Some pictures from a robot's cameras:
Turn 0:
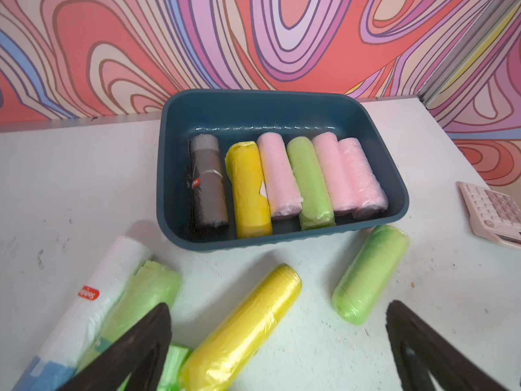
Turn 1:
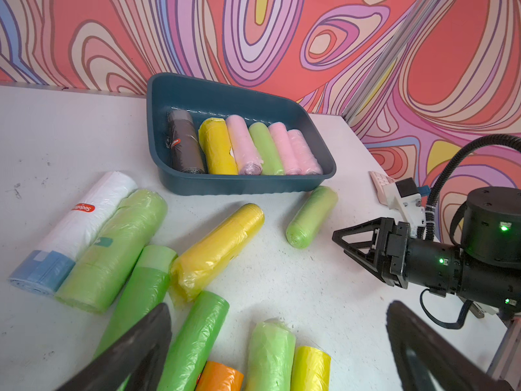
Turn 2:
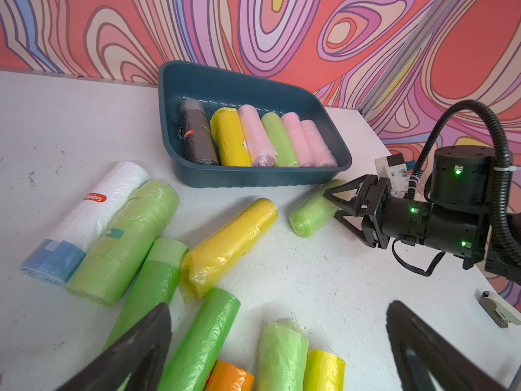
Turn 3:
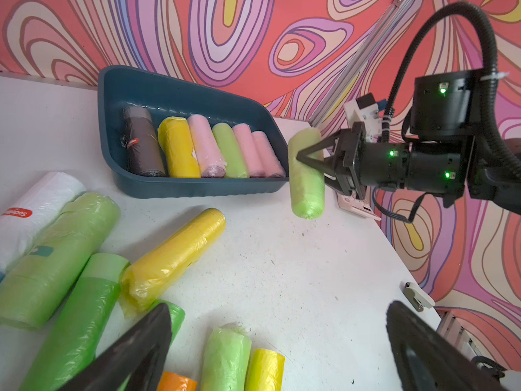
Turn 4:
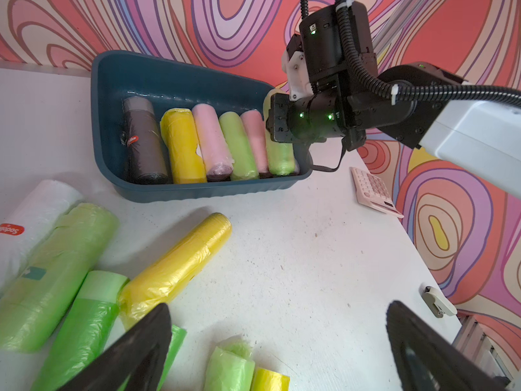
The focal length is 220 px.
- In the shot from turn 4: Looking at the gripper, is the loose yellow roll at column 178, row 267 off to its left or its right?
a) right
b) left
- b
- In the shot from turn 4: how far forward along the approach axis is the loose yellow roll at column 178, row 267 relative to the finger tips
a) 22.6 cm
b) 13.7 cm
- b
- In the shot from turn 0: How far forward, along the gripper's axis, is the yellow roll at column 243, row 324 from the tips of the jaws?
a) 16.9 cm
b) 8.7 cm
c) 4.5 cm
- b
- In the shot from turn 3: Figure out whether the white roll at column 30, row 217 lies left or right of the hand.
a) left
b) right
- a
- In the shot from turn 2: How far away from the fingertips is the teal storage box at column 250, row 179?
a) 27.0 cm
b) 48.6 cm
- a
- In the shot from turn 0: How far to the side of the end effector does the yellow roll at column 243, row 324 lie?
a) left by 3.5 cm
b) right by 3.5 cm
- a
